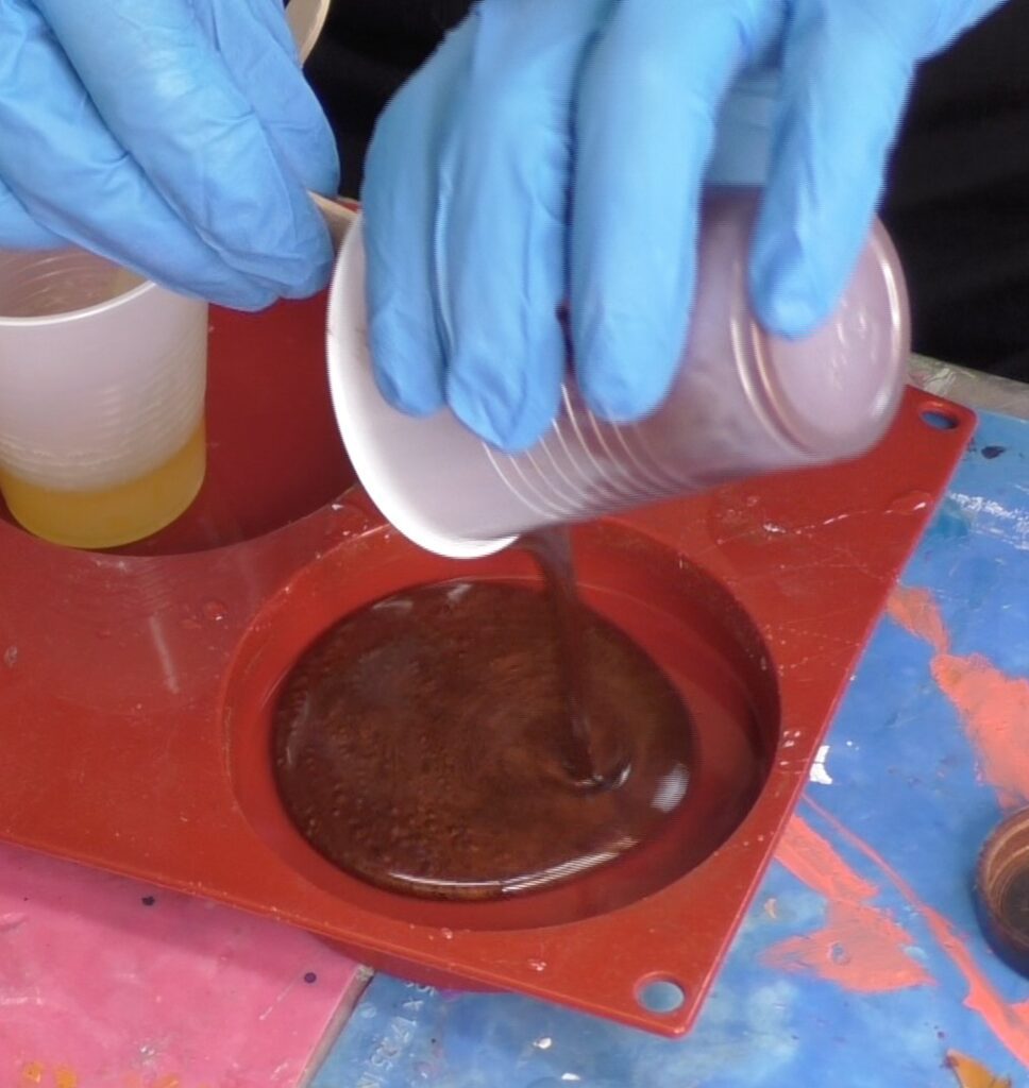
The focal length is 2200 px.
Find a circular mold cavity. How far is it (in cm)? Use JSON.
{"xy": [616, 594], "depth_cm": 48.3}
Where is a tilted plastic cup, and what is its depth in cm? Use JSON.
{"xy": [656, 454], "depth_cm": 34.8}
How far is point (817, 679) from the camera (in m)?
0.429
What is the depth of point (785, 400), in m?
0.325
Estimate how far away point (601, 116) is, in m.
0.341
